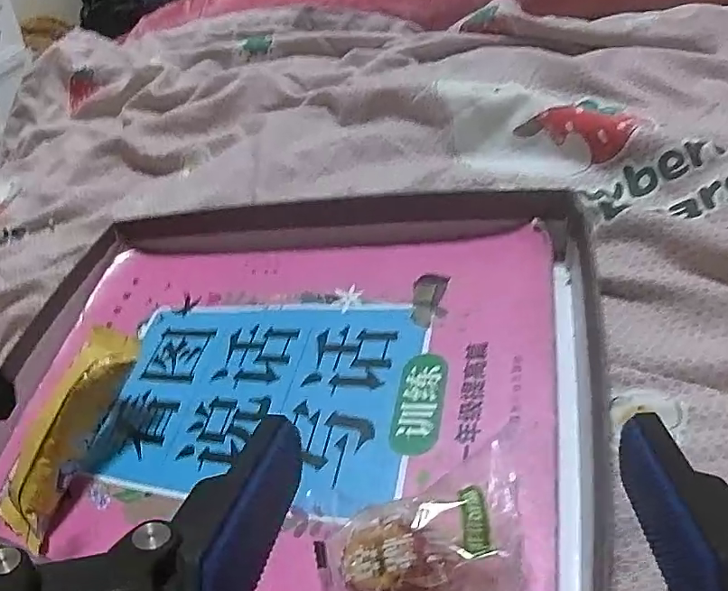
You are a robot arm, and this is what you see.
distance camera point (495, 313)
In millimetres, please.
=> Approximately 247 millimetres.
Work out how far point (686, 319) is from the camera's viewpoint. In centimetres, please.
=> Approximately 21.2 centimetres.
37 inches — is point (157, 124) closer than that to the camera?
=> Yes.
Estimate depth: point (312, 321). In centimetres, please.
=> Approximately 27.6 centimetres.
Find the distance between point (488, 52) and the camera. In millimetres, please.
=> Approximately 430 millimetres.
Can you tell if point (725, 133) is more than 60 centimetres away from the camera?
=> No.
